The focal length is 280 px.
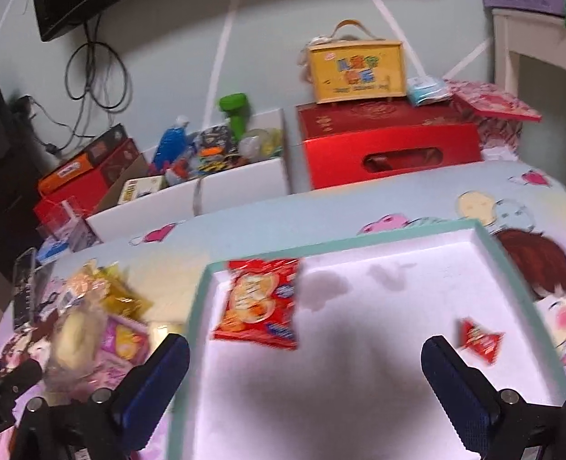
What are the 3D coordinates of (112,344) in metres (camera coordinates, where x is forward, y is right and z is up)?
(0.215, -0.166, -0.104)

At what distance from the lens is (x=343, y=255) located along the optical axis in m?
0.275

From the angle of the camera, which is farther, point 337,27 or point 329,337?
point 337,27

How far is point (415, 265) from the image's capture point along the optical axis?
25.3 centimetres

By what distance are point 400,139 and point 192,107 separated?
20.31 inches

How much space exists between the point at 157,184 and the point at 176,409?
497mm

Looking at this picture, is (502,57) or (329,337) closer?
(329,337)

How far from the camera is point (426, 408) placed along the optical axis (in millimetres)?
150

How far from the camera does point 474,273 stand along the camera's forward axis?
0.739ft

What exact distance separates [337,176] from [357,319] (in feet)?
0.928

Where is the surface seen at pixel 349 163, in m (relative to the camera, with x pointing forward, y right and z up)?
(0.446, 0.109, 0.111)

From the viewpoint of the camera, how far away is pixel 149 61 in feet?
1.855

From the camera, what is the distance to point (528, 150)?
25.74 inches

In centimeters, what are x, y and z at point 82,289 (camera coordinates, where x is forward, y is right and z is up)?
(31.4, -28.6, -7.6)

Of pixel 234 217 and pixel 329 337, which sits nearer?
pixel 329 337

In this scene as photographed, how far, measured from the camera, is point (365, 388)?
0.177 meters

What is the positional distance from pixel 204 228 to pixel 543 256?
432 millimetres

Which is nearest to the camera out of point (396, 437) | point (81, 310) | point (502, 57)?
point (396, 437)

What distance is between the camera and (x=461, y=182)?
1.085ft

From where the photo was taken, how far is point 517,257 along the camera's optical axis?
0.211 metres

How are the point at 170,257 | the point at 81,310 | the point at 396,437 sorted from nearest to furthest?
1. the point at 396,437
2. the point at 81,310
3. the point at 170,257

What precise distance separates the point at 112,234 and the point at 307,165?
15.74 inches

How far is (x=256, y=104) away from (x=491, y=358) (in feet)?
2.258
